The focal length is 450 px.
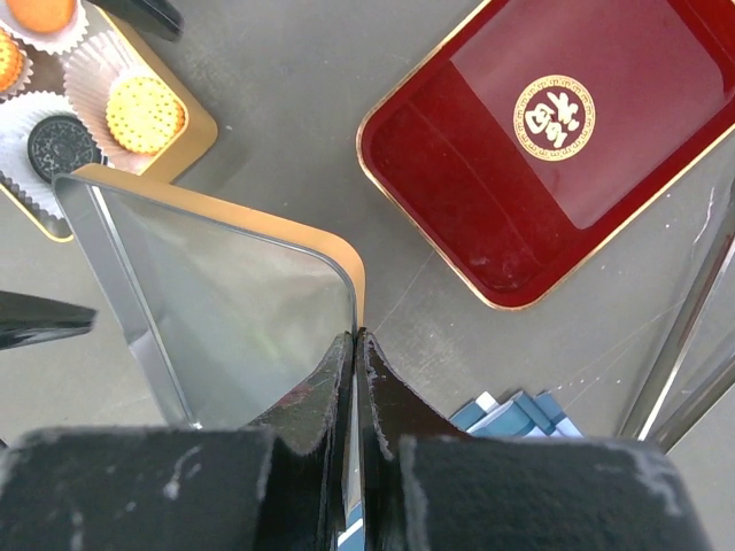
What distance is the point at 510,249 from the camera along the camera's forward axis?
1.031 ft

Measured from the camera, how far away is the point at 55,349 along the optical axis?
325 mm

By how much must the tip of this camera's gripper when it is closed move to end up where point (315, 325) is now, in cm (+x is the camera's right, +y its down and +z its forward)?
(-1.5, -0.4, 1.0)

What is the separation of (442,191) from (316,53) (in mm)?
124

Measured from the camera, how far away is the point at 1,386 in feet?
1.079

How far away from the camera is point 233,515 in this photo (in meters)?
0.030

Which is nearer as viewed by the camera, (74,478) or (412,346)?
(74,478)

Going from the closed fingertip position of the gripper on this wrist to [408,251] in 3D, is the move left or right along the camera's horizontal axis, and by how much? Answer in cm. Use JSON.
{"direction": "right", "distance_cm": 3.2}

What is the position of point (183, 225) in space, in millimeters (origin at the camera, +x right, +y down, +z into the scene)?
(-63, -18, 154)

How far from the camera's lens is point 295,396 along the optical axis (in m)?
0.092

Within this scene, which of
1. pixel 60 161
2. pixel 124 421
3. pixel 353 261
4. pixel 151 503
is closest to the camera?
pixel 151 503

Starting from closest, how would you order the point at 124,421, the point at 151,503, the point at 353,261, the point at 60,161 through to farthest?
the point at 151,503 → the point at 353,261 → the point at 60,161 → the point at 124,421

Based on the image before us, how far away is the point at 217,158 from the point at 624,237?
0.950 ft

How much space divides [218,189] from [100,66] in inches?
4.12

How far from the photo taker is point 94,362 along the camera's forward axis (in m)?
0.327

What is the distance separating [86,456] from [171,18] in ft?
0.434

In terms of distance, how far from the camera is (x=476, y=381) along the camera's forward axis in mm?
332

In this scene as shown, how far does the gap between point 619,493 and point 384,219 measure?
288 millimetres

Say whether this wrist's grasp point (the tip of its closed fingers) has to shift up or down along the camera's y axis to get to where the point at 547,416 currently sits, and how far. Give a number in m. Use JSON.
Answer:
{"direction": "down", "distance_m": 0.082}

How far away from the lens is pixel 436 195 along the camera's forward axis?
30.8 cm

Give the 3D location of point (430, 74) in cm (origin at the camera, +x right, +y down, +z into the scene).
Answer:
(4.1, -13.5, 29.4)

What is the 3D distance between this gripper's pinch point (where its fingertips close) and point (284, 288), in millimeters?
30

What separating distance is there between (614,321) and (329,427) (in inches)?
12.30

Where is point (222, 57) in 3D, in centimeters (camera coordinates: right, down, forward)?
(-9.7, -14.7, 29.7)

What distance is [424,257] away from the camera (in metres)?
0.318

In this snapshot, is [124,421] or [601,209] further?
[124,421]

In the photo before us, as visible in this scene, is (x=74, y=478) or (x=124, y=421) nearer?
(x=74, y=478)
